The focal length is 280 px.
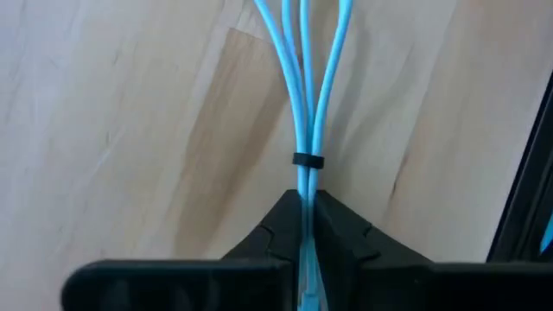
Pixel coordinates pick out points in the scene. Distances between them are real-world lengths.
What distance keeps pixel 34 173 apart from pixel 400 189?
12.1cm

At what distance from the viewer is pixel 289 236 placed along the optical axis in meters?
0.069

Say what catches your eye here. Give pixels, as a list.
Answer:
- black tie (308, 161)

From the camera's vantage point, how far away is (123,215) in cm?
9.1

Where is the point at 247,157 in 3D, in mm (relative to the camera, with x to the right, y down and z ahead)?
(-10, 0, 93)

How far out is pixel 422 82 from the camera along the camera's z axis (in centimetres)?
9.6

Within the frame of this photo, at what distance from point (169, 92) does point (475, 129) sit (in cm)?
10.6

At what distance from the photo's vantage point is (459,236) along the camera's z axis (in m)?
0.100

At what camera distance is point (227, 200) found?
3.68 inches

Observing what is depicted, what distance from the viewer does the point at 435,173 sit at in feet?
0.323

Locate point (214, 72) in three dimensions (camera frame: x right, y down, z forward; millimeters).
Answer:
(-21, -28, 91)

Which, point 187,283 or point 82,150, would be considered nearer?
point 187,283

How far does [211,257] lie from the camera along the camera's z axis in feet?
0.309

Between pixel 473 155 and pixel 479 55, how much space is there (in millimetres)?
35

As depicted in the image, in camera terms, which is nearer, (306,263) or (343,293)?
(343,293)

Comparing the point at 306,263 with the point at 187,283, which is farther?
the point at 306,263

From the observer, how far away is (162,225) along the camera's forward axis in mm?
92

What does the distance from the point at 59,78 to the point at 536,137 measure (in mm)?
165
